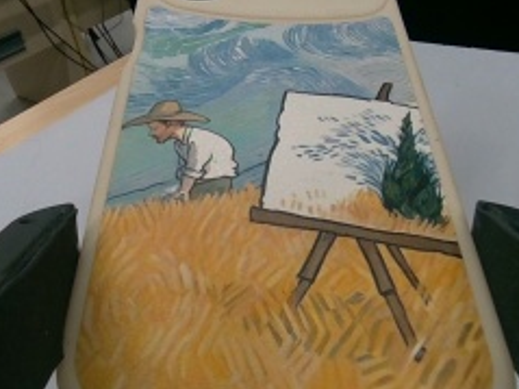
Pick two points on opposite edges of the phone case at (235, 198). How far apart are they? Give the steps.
Physical size ≈ 7.0 cm
Opposite edges: (94, 198), (457, 198)
Apparent size = 457 − 94 = 363 px
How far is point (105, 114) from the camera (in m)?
0.419
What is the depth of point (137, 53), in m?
0.120
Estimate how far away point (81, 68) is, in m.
1.622
